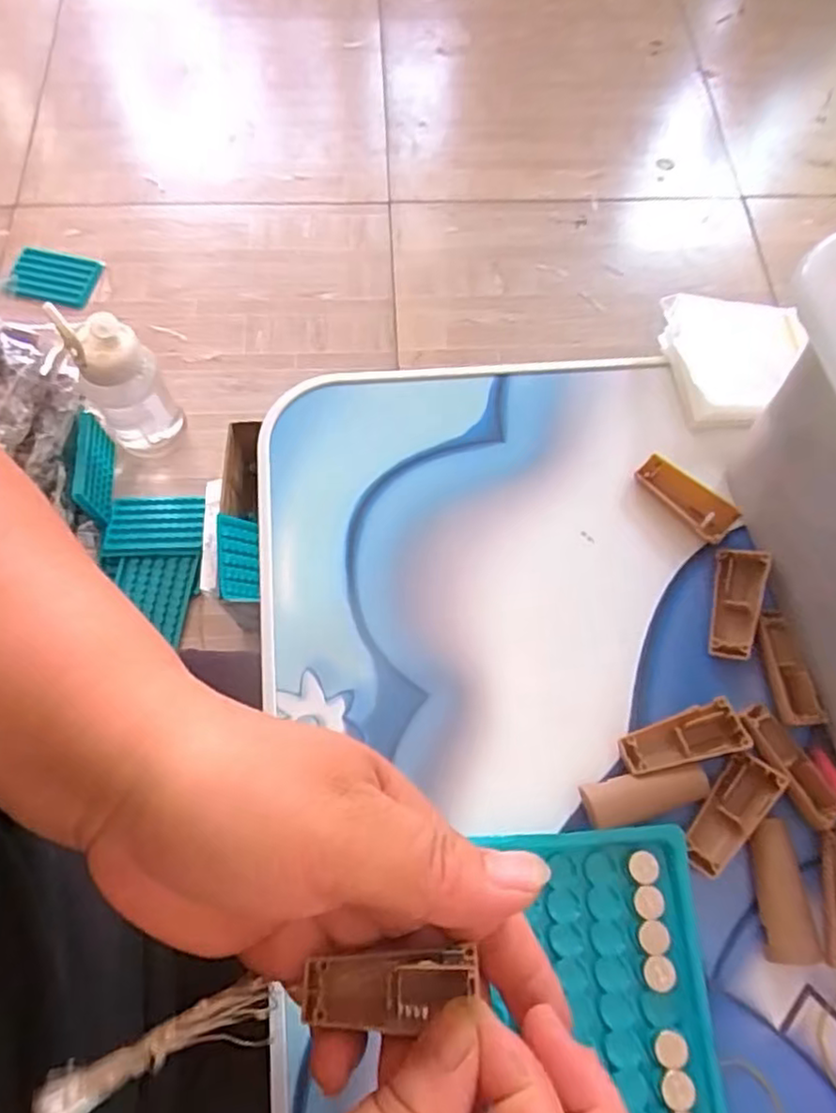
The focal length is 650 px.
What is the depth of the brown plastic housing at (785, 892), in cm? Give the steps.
Edges: (765, 818), (802, 966)
True size ≈ 5.8 cm
Size in the image = sqrt((802 - 765)^2 + (966 - 818)^2) = 153 px
Distance from the camera = focal length * true size / size in the image = 650 * 5.8 / 153 = 24.6 cm
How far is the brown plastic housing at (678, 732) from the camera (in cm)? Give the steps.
Edges: (619, 753), (743, 722)
True size ≈ 5.2 cm
Size in the image = sqrt((743 - 619)^2 + (753 - 722)^2) = 128 px
Distance from the camera = focal length * true size / size in the image = 650 * 5.2 / 128 = 26.4 cm
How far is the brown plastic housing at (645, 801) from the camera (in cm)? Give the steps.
Edges: (582, 806), (709, 786)
True size ≈ 5.1 cm
Size in the image = sqrt((709 - 582)^2 + (806 - 786)^2) = 129 px
Distance from the camera = focal length * true size / size in the image = 650 * 5.1 / 129 = 25.7 cm
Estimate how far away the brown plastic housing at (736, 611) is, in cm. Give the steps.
Edges: (744, 549), (734, 660)
True size ≈ 4.9 cm
Size in the image = sqrt((744 - 734)^2 + (660 - 549)^2) = 111 px
Distance from the camera = focal length * true size / size in the image = 650 * 4.9 / 111 = 28.7 cm
